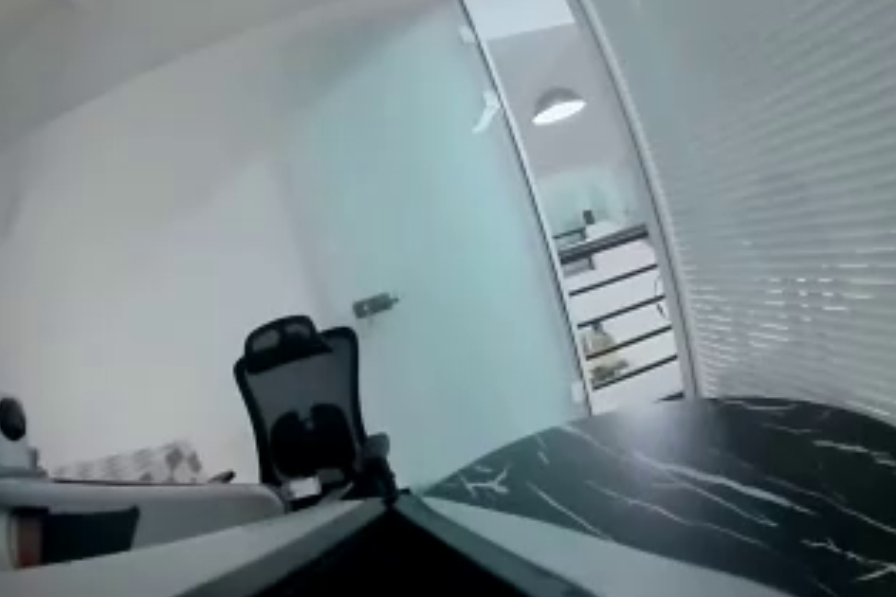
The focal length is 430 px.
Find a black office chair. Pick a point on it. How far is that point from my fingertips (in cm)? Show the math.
Where the fingertips would meet: pixel (373, 492), depth: about 10.7 cm
Black office chair: pixel (302, 396), depth: about 160.0 cm
Ahead = object depth - fingertip depth = 160.0 - 10.7 = 149.3 cm
Right of the fingertips: about -36.5 cm
Down from the fingertips: about 35.5 cm
Total distance = sqrt(ahead^2 + right^2 + down^2) = sqrt(149.3^2 + (-36.5)^2 + 35.5^2) = 157.7 cm
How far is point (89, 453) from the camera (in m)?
1.923
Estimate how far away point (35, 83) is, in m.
1.919
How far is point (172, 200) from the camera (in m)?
1.914
